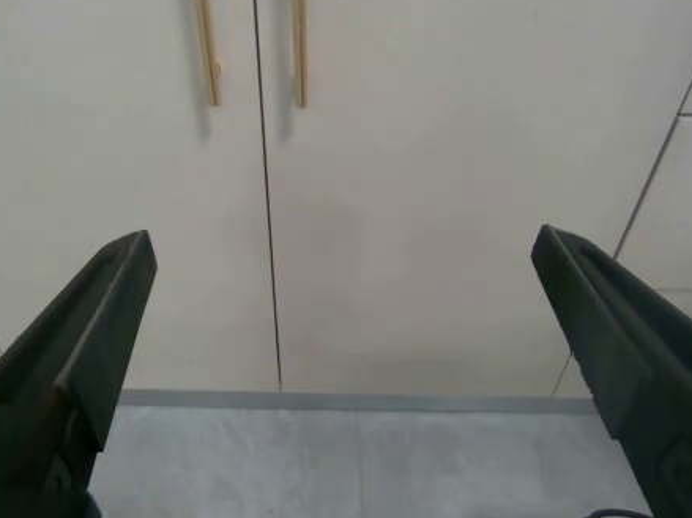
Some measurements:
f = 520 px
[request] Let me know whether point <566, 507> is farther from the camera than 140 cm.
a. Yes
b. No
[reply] b. No
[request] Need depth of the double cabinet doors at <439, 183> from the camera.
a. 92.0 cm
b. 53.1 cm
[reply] b. 53.1 cm
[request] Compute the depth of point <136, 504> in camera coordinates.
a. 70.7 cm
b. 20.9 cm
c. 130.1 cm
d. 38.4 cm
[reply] a. 70.7 cm
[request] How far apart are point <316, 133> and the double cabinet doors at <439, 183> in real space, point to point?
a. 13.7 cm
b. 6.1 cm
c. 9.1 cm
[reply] a. 13.7 cm
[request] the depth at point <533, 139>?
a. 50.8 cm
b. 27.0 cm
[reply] a. 50.8 cm
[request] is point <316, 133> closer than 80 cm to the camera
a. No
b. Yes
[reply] b. Yes
